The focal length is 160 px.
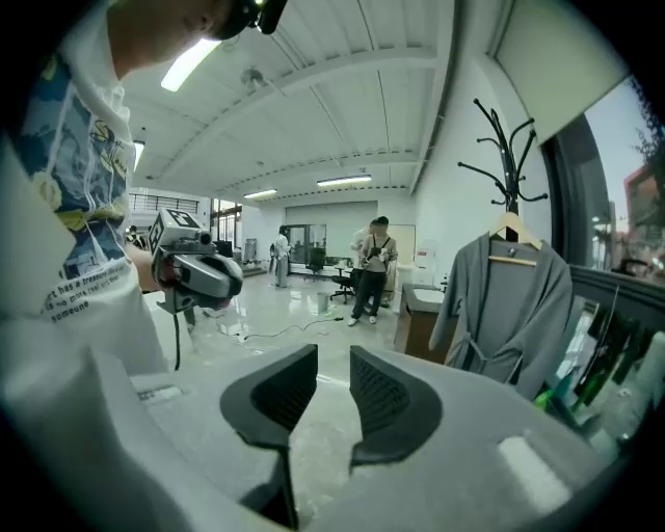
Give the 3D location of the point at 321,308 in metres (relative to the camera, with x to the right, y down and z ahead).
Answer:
(-0.224, 0.751, 2.656)

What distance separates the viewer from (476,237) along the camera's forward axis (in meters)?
0.935

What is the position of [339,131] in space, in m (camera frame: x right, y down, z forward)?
(0.073, -2.068, 2.001)

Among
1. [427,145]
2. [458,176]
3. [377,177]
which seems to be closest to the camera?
[458,176]

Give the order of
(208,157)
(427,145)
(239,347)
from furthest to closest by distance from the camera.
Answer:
(208,157)
(427,145)
(239,347)

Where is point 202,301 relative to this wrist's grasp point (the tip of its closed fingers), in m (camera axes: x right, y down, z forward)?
(-0.200, 0.005, 0.093)

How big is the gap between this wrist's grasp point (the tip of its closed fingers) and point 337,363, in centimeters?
160.1

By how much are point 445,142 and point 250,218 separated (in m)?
6.075

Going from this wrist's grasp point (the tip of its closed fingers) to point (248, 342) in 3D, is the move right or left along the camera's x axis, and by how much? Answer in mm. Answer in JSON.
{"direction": "left", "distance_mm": 1002}

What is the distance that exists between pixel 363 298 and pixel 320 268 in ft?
9.636

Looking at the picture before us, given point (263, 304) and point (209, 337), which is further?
point (263, 304)

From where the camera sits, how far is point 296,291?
12.043ft

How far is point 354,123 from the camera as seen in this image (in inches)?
70.30

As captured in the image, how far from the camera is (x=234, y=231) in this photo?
16.505 feet

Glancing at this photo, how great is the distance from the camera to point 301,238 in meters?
5.168

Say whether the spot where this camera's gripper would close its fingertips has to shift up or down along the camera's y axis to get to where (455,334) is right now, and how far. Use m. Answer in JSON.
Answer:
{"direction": "down", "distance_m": 0.238}

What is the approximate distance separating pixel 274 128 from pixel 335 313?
310.0 cm

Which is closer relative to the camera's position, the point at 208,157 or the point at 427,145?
the point at 427,145

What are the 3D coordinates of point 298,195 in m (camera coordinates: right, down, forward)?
(-1.212, -2.337, 4.992)

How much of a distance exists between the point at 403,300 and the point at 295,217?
468.5 centimetres

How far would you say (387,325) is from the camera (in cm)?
219.1

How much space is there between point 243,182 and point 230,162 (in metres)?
1.206

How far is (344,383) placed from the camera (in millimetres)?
1143

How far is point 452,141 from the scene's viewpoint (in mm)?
1165

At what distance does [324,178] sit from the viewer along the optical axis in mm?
3766

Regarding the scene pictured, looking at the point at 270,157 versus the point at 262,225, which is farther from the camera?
the point at 262,225

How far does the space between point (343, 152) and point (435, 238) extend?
227.9 cm
